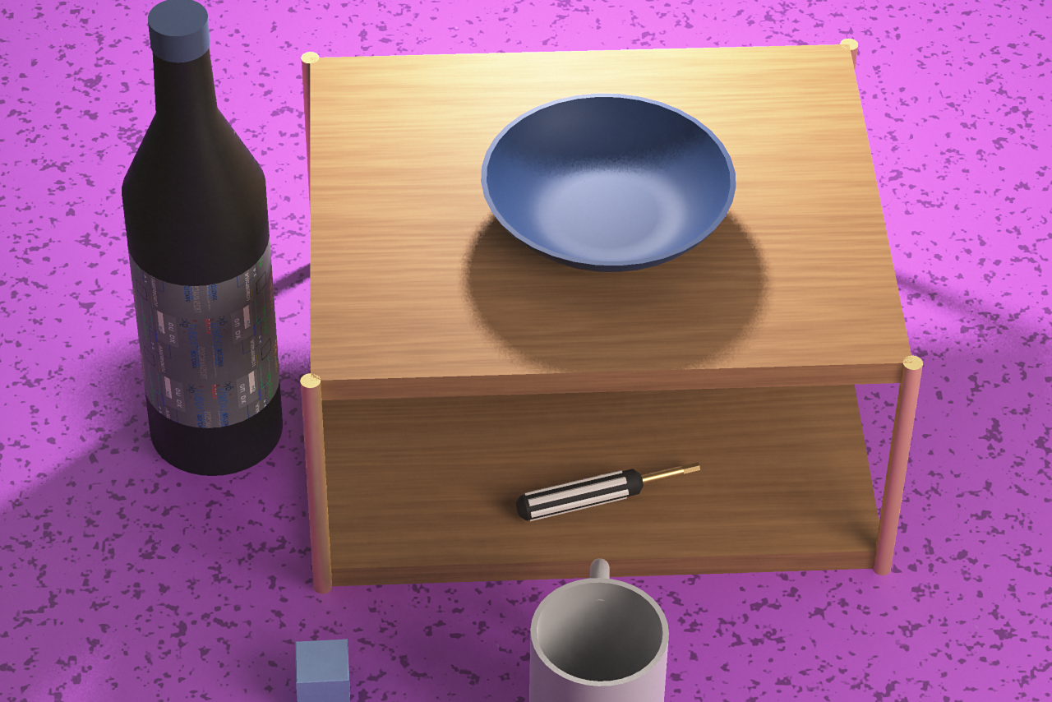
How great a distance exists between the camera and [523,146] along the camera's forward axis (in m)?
1.583

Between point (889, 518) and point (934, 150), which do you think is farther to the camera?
point (934, 150)

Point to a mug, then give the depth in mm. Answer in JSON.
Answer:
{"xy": [598, 643], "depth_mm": 1523}

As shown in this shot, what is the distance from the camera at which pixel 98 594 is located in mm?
1596

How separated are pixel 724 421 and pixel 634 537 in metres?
0.102

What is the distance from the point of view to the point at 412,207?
1.575 m

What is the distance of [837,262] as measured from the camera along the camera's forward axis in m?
1.549

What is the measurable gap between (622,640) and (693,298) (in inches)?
7.13

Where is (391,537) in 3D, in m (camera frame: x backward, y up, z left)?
(-1.607, -0.102, 0.074)

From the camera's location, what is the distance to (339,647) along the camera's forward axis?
1.537m

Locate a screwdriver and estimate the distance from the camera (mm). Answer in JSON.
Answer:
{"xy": [591, 491], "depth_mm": 1614}

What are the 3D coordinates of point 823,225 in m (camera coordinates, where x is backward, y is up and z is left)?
(-1.569, 0.067, -0.159)

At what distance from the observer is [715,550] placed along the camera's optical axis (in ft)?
5.260

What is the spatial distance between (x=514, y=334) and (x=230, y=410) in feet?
0.649

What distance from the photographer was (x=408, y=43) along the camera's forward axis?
192.3 centimetres

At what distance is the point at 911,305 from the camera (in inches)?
69.24

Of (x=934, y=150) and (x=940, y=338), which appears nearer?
(x=940, y=338)

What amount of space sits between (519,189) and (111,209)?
1.137 feet

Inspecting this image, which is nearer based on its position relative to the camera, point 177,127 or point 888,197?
point 177,127
